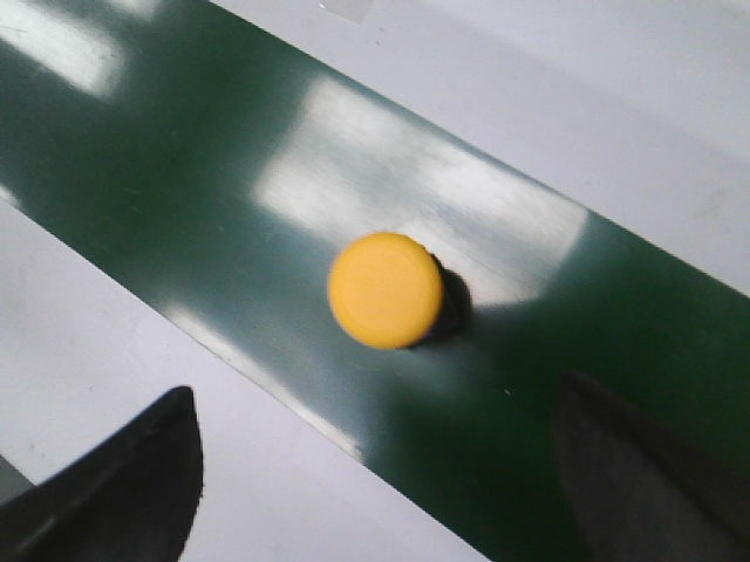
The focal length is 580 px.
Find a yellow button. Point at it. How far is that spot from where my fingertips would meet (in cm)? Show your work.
Where the fingertips would meet: at (385, 425), depth ≈ 11.7 cm
Yellow button: at (383, 280), depth ≈ 16.6 cm
Ahead = object depth − fingertip depth = 16.6 − 11.7 = 4.9 cm
Right of the fingertips ≈ 0.1 cm
Down from the fingertips ≈ -2.8 cm
Distance = √(ahead² + right² + down²) = √(4.9² + 0.1² + (-2.8)²) = 5.6 cm
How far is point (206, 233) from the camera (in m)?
0.287
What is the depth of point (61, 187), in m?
0.311
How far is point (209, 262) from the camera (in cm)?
28.5
